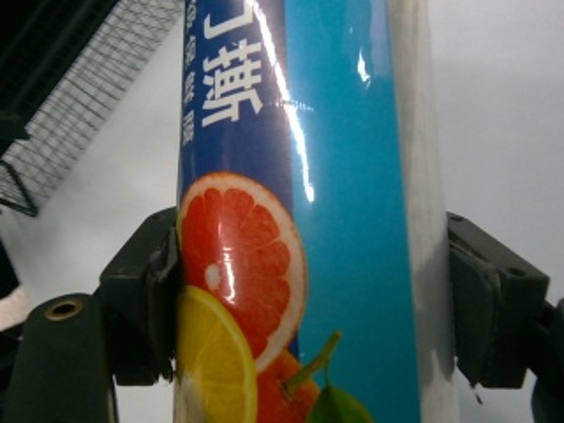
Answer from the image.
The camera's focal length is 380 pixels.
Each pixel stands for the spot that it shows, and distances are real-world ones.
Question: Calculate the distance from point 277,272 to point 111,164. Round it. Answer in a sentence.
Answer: The segment joining point 277,272 and point 111,164 has a length of 34 centimetres.

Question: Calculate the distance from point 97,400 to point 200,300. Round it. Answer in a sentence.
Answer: The segment joining point 97,400 and point 200,300 has a length of 2 centimetres.

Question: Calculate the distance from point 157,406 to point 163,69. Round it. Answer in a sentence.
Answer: The segment joining point 157,406 and point 163,69 has a length of 30 centimetres.

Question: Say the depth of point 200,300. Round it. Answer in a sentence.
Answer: The distance from the camera to point 200,300 is 7 centimetres.

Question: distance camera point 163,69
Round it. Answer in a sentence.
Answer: Point 163,69 appears at a camera distance of 38 centimetres.

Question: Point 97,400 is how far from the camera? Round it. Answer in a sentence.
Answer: The distance from the camera to point 97,400 is 5 centimetres.

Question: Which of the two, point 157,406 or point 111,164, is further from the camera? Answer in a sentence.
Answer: In terms of distance to the camera, between point 157,406 and point 111,164 the larger belongs to point 111,164.

